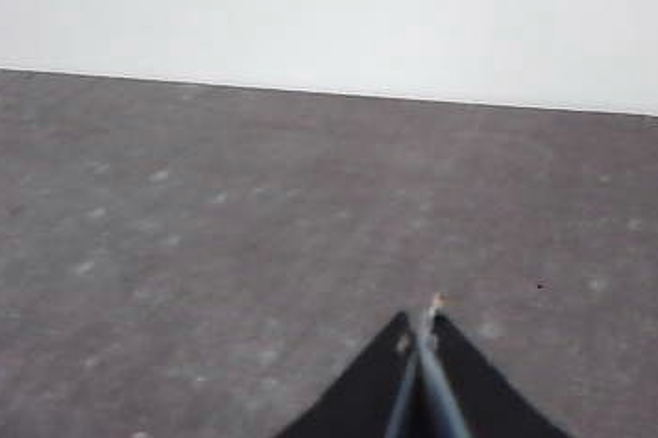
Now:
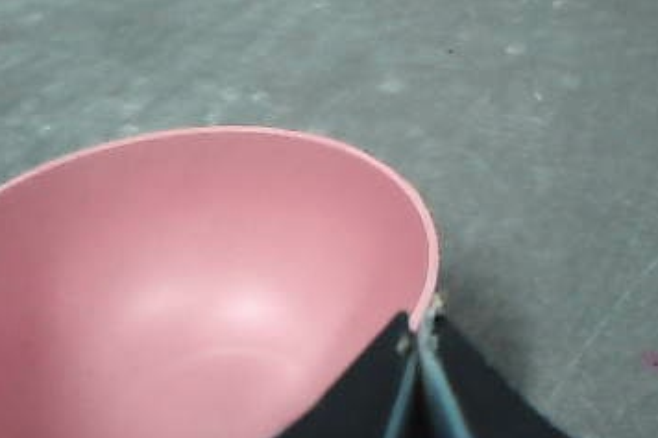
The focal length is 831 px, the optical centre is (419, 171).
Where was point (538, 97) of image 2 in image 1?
[623, 346]
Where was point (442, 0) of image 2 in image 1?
[528, 219]
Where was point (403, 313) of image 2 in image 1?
on the gripper
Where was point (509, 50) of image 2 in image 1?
[593, 285]
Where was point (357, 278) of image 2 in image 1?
out of view
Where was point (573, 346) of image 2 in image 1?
out of view
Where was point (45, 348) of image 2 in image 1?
out of view
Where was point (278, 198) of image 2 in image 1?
out of view
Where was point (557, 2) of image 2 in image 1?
[633, 222]
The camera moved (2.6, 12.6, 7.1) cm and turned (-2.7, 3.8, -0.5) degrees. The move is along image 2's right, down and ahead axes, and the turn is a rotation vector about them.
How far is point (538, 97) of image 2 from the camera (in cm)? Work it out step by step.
Same point in image 1: (623, 346)
Lens distortion: small
Corrected for the turn = (623, 346) rotated by (2.7, -3.8, 0.5) degrees = (563, 305)
Parallax in y = 305 - 97 = 208 px
Pixels from centre = 305 - 171 = 134 px
Depth = (focal length · move down - pixels from centre · move ahead) / parallax = (831 · 12.6 - 134 · 7.1) / 208 = (10470.6 - 951.4) / 208 = 9519.2 / 208 = 45.8 cm
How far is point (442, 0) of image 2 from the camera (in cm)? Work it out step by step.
Same point in image 1: (528, 219)
Lens distortion: small
Corrected for the turn = (528, 219) rotated by (2.7, -3.8, 0.5) degrees = (472, 180)
Parallax in y = 180 - 0 = 180 px
Pixels from centre = 180 - 171 = 9 px
Depth = (focal length · move down - pixels from centre · move ahead) / parallax = (831 · 12.6 - 9 · 7.1) / 180 = (10470.6 - 63.9) / 180 = 10406.7 / 180 = 57.8 cm
